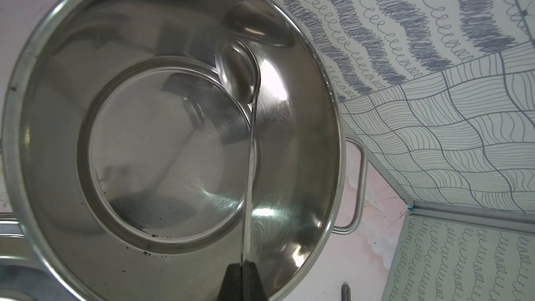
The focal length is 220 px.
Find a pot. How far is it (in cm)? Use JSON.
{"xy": [123, 146], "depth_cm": 28.3}
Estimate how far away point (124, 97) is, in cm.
28.6
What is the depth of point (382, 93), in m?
0.400
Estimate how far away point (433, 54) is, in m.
0.307
